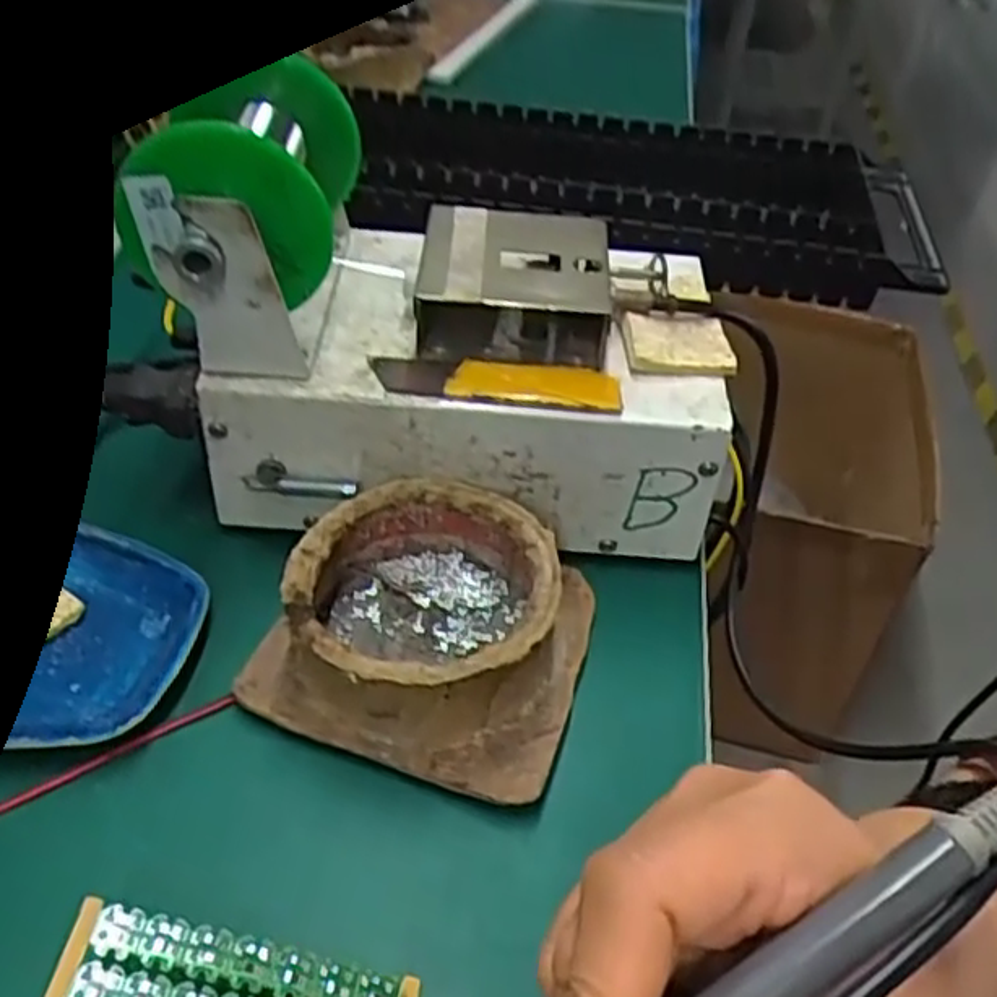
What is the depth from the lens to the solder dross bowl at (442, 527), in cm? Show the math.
Edge pixels: (279, 586), (562, 584)
True size parallel to the image plane ≈ 9.2 cm
Size in pixels = √((562 - 279)² + (586 - 584)²) = 283 px
Focal length ≈ 990 px
Depth = focal length · true size / size in pixels = 990 · 9.2 / 283 = 32.2 cm
